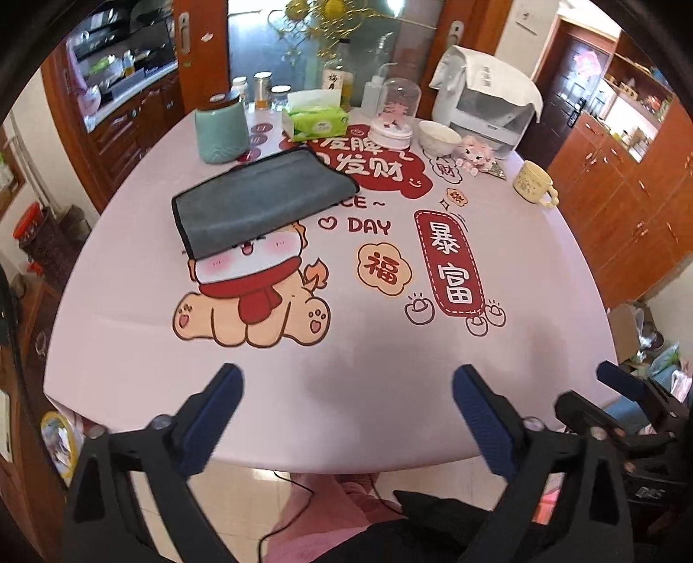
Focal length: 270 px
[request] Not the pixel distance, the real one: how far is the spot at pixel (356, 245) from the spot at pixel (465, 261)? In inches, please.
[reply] 7.3 inches
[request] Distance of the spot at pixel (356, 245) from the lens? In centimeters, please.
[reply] 39.5 centimeters
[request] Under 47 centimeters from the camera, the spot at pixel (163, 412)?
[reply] yep
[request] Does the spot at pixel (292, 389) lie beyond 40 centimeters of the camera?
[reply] nope
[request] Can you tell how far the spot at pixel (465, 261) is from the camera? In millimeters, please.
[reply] 412 millimeters
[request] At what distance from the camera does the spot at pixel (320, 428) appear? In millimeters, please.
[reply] 267 millimeters
